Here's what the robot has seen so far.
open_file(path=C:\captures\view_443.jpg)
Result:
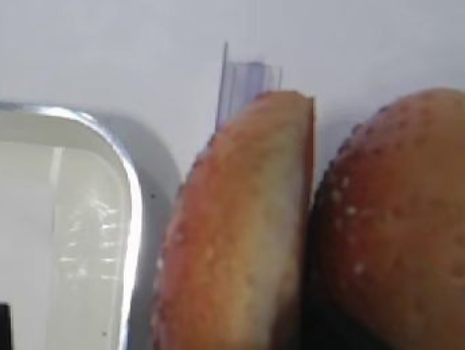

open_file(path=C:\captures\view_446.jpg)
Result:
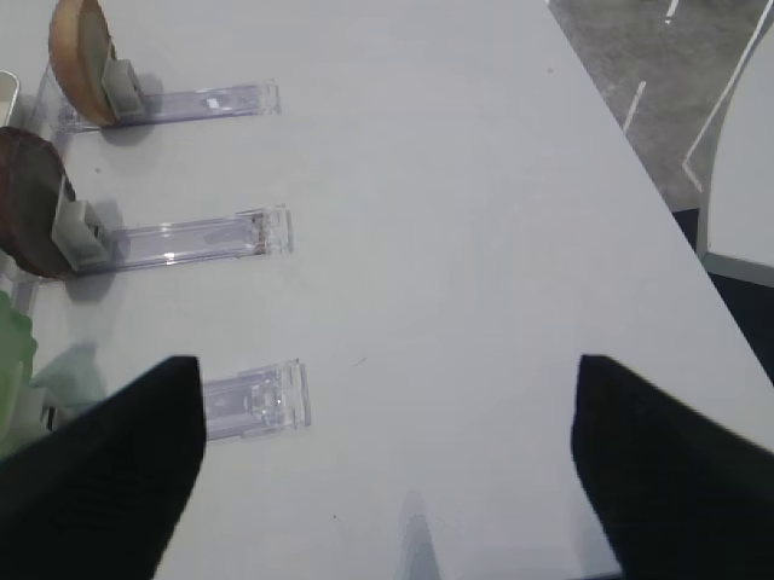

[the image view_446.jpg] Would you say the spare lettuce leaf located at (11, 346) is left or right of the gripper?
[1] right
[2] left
[2]
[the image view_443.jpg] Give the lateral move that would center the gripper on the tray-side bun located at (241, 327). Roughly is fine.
13 millimetres to the right
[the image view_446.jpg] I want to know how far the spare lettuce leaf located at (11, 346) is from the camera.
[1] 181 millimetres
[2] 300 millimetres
[2]
